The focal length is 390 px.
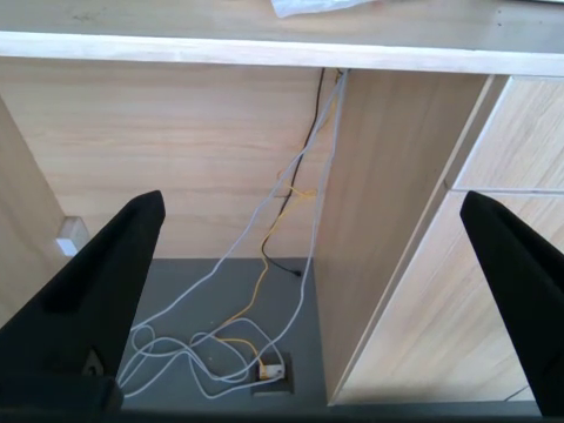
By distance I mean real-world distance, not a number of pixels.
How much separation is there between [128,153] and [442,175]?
816mm

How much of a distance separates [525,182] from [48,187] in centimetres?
109.6

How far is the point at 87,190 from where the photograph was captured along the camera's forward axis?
1.086m

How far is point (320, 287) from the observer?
45.27 inches

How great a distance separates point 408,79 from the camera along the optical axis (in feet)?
1.693

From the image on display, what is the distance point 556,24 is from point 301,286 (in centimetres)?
101.2

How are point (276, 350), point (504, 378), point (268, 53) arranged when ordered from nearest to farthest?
point (268, 53) → point (504, 378) → point (276, 350)

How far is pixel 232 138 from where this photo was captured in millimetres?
963

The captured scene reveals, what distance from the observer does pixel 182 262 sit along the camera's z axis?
1.300 meters

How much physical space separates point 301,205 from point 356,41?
851mm

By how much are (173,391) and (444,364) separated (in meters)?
0.706

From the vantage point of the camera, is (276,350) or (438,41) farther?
(276,350)

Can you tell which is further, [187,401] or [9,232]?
[187,401]

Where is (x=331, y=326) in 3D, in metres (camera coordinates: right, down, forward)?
(0.130, 0.291, 0.982)

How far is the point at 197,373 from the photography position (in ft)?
3.552

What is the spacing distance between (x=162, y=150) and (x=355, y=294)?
0.589 meters

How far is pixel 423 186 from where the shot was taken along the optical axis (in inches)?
17.72

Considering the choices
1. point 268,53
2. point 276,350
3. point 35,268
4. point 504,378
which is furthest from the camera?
point 276,350

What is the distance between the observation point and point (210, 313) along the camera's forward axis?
118.9 cm

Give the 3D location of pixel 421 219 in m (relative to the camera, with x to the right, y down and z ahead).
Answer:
(0.164, 0.009, 0.453)

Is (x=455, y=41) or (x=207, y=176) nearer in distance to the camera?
(x=455, y=41)

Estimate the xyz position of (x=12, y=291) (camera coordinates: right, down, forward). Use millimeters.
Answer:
(-621, 186, 910)

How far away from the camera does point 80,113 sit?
909mm
